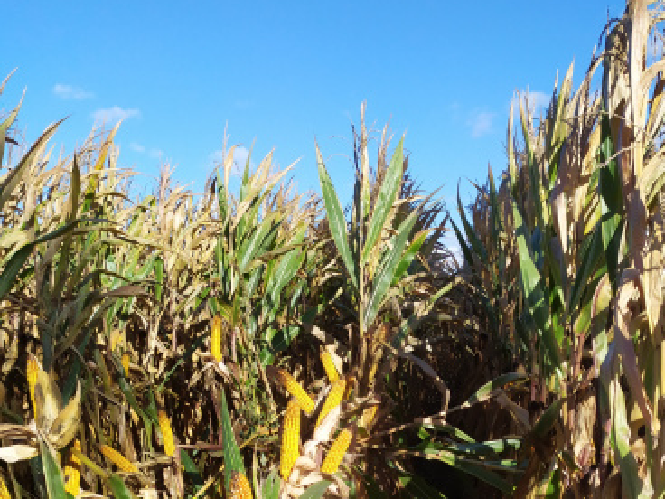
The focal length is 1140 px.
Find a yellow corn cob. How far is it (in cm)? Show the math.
Pixel: (290, 440)
Edge pixels: (284, 480), (295, 398)
Apparent size = sqrt((295 - 284)**2 + (480 - 398)**2) = 83 px
Physical size ~ 18.4 cm
Depth = focal length * physical size / apparent size = 1140 * 18.4 / 83 = 252.7 cm
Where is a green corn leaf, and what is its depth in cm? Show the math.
Pixel: (537, 302)
Edge pixels: (514, 207), (559, 378)
Apparent size = sqrt((559 - 514)**2 + (378 - 207)**2) = 177 px
Physical size ~ 45.2 cm
Depth = focal length * physical size / apparent size = 1140 * 45.2 / 177 = 291.1 cm
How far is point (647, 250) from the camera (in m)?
2.45
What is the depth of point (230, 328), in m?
3.78
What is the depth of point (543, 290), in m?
2.96
